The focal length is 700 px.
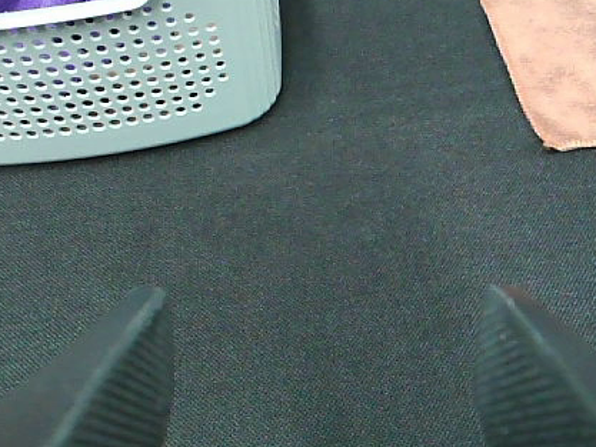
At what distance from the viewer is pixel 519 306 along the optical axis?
10.8 cm

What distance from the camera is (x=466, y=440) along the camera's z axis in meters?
0.353

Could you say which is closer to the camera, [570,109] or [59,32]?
[59,32]

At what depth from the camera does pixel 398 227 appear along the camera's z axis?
0.424 m

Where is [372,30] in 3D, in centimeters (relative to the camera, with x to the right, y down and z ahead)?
(5.6, -14.7, 52.4)

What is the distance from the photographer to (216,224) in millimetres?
438

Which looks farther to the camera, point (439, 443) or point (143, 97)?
point (143, 97)

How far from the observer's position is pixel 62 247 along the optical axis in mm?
439

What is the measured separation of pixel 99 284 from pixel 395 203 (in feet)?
0.597

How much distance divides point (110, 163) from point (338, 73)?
170 millimetres

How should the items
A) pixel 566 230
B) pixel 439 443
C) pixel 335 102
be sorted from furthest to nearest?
pixel 335 102 > pixel 566 230 > pixel 439 443

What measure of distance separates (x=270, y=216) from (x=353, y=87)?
0.397 feet

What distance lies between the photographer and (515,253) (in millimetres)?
408

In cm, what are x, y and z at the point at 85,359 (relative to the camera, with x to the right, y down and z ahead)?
(-2.7, 1.7, 9.4)

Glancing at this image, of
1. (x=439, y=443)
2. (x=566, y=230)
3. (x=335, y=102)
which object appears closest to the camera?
(x=439, y=443)

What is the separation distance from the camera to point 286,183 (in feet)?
1.480

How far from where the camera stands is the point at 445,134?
0.462 metres

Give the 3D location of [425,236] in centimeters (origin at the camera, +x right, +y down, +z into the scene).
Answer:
(7.6, 0.8, 41.9)

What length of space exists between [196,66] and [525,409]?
34.7 centimetres

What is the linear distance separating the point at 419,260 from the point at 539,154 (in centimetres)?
11.2

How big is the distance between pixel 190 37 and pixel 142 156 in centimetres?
10.7

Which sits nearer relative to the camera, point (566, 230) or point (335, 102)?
point (566, 230)

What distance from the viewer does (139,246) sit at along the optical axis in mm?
435
